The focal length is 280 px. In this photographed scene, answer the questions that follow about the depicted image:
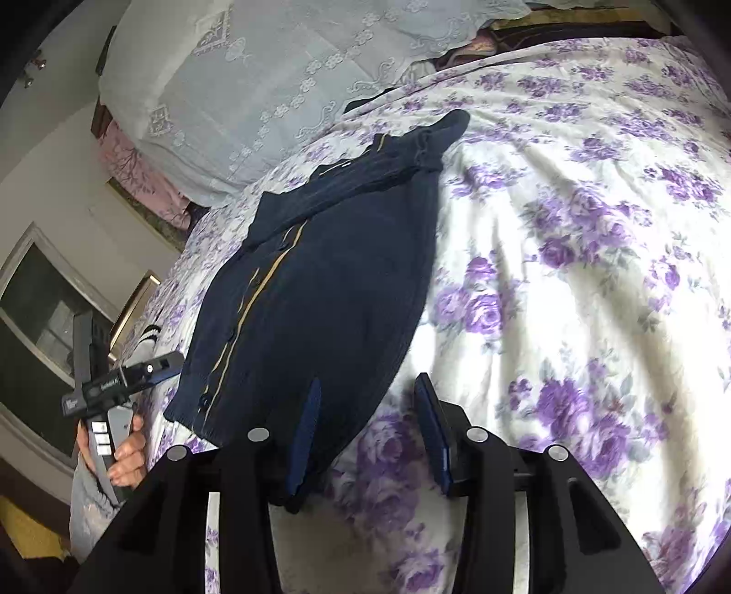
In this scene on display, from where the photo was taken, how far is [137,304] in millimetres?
1298

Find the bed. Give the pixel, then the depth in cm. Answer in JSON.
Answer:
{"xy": [273, 92], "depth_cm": 60.5}

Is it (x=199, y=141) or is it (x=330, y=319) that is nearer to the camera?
(x=330, y=319)

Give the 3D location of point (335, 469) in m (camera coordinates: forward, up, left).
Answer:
(0.119, -0.075, 0.016)

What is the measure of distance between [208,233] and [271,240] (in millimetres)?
770

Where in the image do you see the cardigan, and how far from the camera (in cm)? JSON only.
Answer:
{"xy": [319, 283], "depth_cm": 19.4}

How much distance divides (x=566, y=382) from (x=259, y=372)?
0.176 meters

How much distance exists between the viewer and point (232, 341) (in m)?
0.225

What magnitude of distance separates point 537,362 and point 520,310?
0.026m

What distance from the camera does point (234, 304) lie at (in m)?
0.272

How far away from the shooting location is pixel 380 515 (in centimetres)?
9.4

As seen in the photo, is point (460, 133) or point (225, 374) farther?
point (460, 133)

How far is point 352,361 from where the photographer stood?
0.476 feet

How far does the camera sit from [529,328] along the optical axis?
0.341 feet

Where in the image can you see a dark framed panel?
[41,311]

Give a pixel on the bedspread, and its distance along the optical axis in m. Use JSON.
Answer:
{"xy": [570, 273], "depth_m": 0.101}

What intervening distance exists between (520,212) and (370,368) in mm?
122

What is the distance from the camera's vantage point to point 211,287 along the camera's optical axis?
1.169 ft

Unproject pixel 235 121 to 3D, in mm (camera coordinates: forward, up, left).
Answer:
(696, 625, 437)

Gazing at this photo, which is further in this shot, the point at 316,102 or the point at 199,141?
the point at 199,141

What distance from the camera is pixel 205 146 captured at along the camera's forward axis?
0.782 metres
